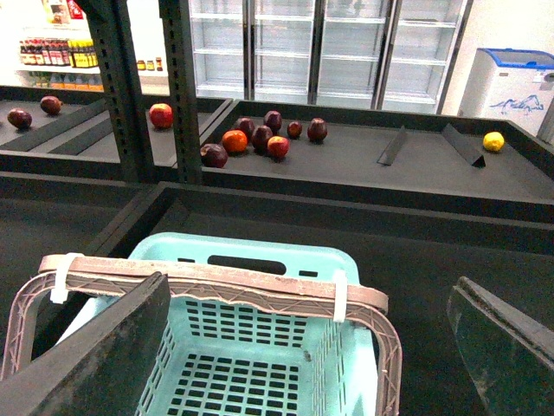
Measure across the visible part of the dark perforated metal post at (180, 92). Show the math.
Real size ≈ 5.6 cm
Edges: (170, 93), (195, 91)
Apparent size = √((195 - 170)² + (93 - 91)²) = 25 px
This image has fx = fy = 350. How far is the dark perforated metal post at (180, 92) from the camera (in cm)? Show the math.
Distance = focal length · real size / apparent size = 350 · 5.6 / 25 = 78.4 cm
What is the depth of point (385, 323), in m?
0.288
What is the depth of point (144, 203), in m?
0.777
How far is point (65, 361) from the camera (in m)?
0.063
